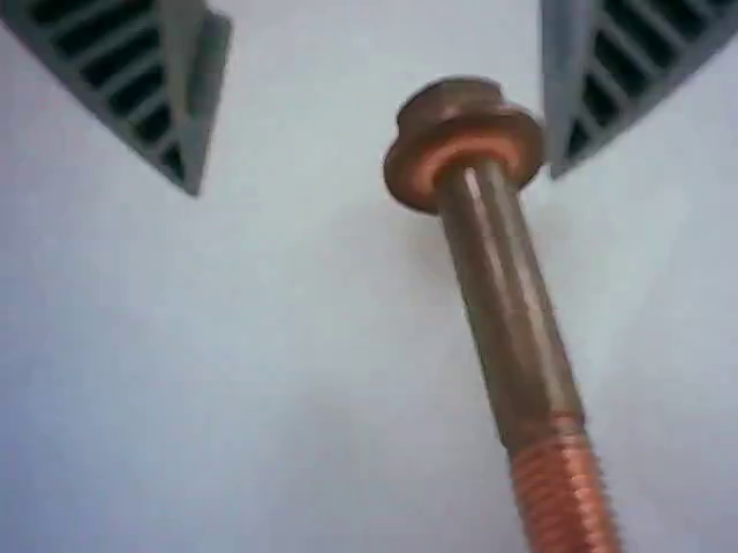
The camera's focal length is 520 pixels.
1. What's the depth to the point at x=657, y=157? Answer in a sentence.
In this image, the depth of the point at x=657, y=157 is roughly 152 mm.
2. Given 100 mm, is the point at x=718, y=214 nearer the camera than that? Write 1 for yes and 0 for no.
0
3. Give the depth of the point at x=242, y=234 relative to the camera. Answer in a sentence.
Measured from the camera, the point at x=242, y=234 is 168 mm away.
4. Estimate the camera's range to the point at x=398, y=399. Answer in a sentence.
From the lens, the point at x=398, y=399 is about 201 mm away.
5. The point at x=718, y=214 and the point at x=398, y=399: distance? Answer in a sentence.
The Euclidean distance from the point at x=718, y=214 to the point at x=398, y=399 measures 123 mm.
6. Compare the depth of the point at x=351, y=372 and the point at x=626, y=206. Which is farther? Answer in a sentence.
Between the point at x=351, y=372 and the point at x=626, y=206, the more distant from the lens is the point at x=351, y=372.
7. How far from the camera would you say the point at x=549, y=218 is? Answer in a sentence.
As far as I can tell, the point at x=549, y=218 is 162 mm from the camera.
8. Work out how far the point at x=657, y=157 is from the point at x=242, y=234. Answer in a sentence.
The point at x=657, y=157 and the point at x=242, y=234 are 127 mm apart.
